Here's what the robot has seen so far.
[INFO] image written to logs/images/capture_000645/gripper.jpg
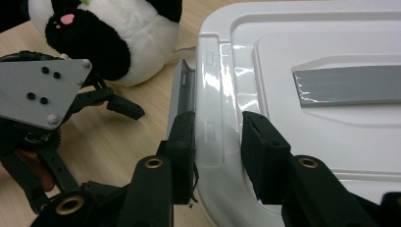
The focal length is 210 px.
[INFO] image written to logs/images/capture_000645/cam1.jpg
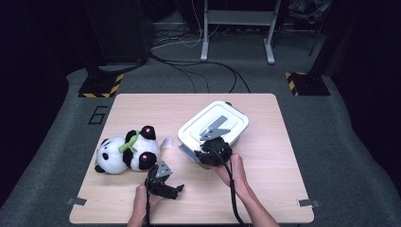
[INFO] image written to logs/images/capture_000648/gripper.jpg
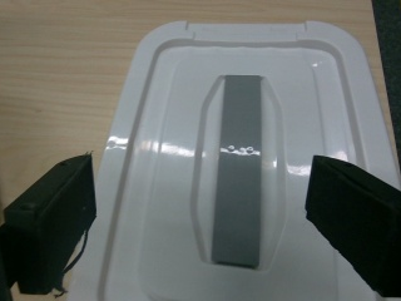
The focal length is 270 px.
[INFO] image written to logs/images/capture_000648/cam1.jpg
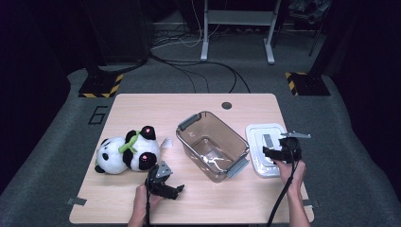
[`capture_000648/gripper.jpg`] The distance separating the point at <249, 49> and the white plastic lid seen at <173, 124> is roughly 8.7 cm.
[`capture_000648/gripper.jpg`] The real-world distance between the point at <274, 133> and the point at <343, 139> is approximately 4.3 cm.
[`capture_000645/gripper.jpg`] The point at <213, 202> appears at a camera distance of 10.1 cm.
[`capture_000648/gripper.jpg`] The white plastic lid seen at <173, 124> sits 19.2 cm from the camera.
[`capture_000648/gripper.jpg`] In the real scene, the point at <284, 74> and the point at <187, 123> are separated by 8.2 cm, point to point.
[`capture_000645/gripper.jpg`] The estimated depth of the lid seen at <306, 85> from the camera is 18.4 cm.
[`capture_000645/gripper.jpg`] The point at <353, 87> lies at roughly 18.5 cm from the camera.
